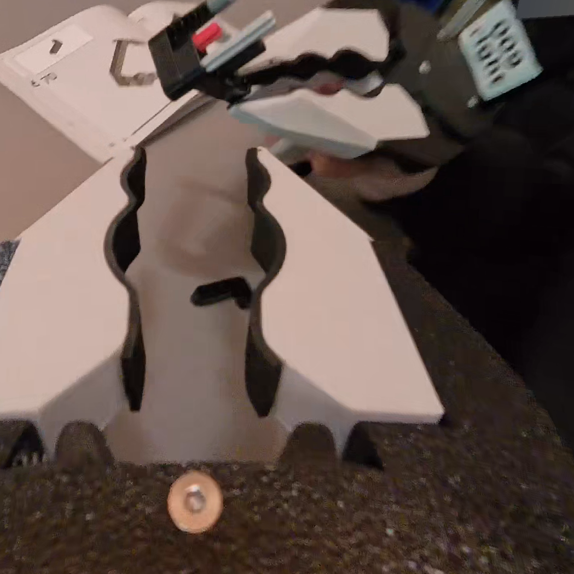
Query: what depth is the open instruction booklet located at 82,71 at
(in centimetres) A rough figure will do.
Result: 24 cm
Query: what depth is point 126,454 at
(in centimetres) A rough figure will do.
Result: 17 cm
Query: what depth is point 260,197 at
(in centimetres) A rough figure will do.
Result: 11 cm
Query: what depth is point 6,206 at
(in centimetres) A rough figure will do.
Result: 18 cm
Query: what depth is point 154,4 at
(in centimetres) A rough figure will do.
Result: 33 cm
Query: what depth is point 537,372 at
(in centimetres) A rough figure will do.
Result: 26 cm
